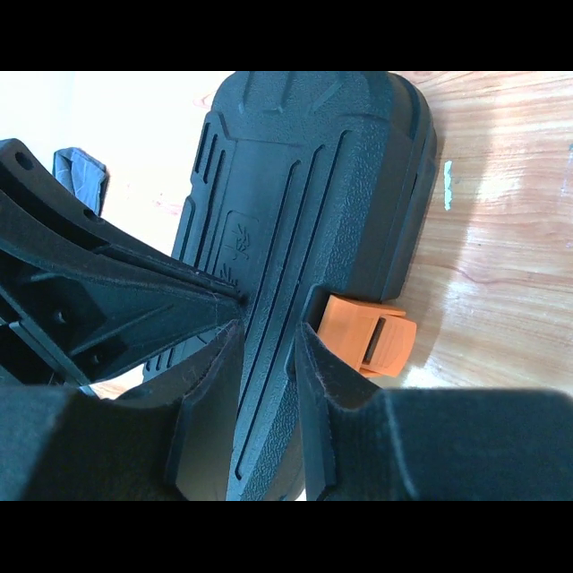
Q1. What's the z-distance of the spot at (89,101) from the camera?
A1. Close to 58.7 centimeters.

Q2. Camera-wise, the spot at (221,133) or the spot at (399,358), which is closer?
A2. The spot at (399,358) is nearer.

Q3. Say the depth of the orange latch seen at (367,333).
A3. It's about 15.8 centimeters away.

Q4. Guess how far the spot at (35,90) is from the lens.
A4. 64.4 centimeters, roughly.

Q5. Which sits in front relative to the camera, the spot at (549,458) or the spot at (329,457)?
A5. The spot at (549,458) is closer.

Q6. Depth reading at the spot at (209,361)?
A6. Its depth is about 9.8 centimeters.

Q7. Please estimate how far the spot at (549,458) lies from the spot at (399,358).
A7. I get 14.7 centimeters.

